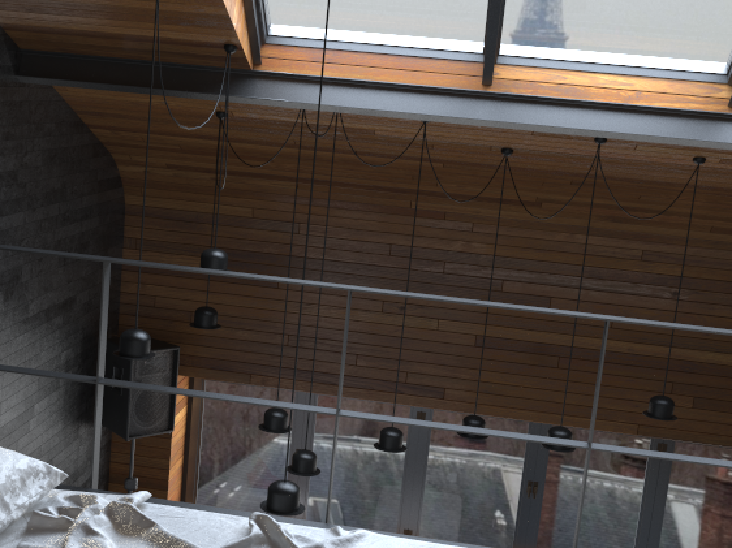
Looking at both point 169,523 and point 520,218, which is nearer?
point 169,523

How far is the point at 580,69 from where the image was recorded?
6.41 metres

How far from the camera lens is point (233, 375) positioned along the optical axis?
9.11 m

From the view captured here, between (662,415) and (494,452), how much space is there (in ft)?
8.05

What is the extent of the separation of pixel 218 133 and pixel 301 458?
7.50 ft

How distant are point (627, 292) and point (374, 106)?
3.09 meters

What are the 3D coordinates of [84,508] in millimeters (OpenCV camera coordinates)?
(-628, 522, 2532)

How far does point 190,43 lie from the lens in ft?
20.5

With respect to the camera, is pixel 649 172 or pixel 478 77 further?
pixel 649 172

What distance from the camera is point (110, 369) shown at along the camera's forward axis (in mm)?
8662

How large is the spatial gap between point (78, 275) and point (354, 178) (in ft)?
6.83

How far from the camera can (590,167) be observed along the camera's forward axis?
695 centimetres

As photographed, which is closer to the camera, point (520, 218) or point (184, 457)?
point (520, 218)

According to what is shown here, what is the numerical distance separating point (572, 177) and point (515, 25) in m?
1.63

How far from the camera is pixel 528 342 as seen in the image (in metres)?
8.81

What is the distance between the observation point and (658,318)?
28.5ft

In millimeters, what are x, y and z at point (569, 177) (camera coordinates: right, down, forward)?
(1333, -631, 7684)

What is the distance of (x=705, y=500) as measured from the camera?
9.33 m

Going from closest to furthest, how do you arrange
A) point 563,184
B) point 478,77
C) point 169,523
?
point 169,523 → point 478,77 → point 563,184

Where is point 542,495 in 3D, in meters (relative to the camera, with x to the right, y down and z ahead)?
(1.43, 1.80, 9.46)

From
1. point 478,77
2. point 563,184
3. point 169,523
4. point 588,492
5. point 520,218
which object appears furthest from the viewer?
point 588,492

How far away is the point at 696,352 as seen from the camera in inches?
342

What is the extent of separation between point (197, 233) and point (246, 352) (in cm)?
101
